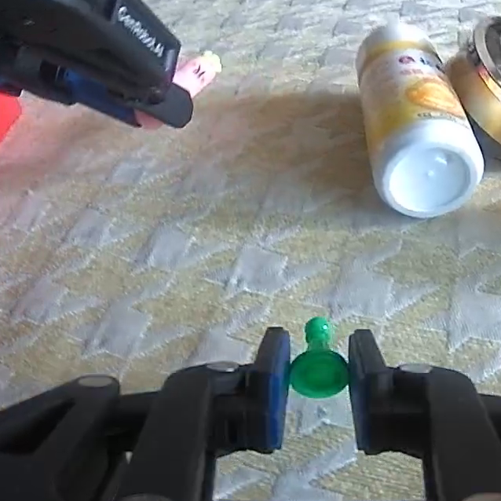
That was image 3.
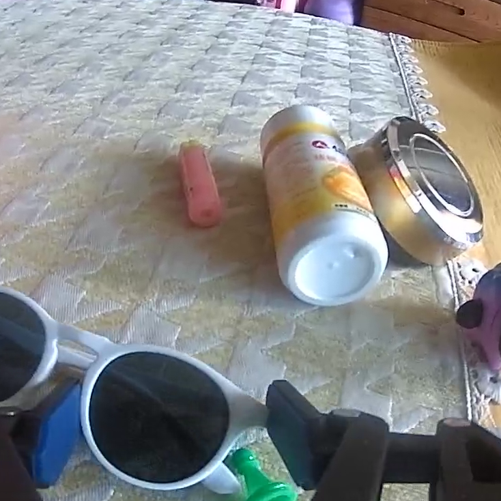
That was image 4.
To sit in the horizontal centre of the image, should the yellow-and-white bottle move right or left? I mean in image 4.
left
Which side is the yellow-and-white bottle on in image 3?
right
